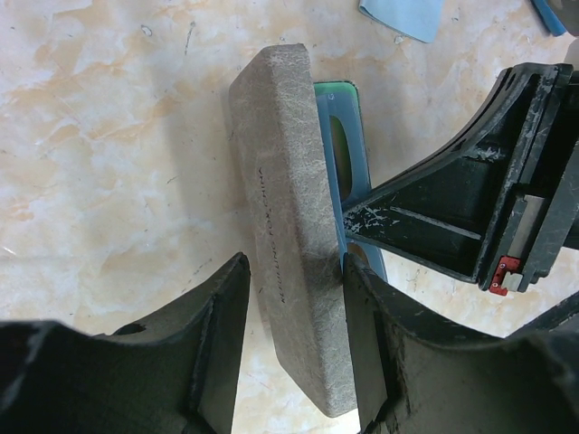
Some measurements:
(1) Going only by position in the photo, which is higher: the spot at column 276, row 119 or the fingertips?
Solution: the spot at column 276, row 119
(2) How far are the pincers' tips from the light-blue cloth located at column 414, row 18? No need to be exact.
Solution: 21 centimetres
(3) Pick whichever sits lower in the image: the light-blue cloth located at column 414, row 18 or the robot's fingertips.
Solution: the robot's fingertips
